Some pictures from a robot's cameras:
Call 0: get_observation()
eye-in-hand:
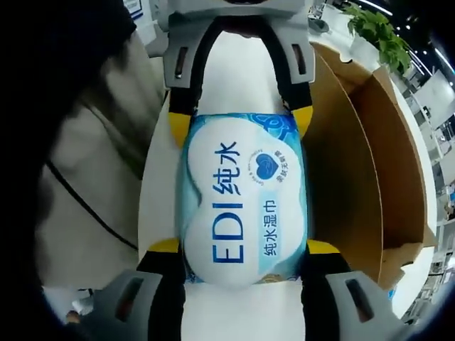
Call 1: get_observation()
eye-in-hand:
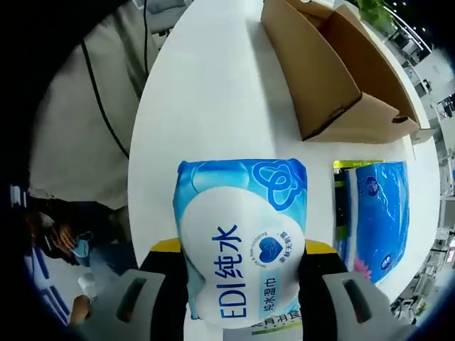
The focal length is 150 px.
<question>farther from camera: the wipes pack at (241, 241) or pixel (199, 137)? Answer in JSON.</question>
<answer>{"result": "pixel (199, 137)"}</answer>
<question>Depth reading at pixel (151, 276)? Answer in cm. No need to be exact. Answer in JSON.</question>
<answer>{"result_cm": 5}</answer>
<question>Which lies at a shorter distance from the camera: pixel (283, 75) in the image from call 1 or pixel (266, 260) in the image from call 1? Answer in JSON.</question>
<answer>{"result": "pixel (266, 260) in the image from call 1"}</answer>
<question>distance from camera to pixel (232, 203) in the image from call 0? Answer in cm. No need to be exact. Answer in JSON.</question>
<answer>{"result_cm": 8}</answer>
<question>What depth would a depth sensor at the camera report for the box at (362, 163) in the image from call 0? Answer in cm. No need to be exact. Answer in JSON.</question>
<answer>{"result_cm": 8}</answer>
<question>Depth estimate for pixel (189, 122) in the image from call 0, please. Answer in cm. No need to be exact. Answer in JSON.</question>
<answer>{"result_cm": 12}</answer>
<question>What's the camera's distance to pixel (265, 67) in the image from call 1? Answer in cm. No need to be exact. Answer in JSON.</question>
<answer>{"result_cm": 16}</answer>
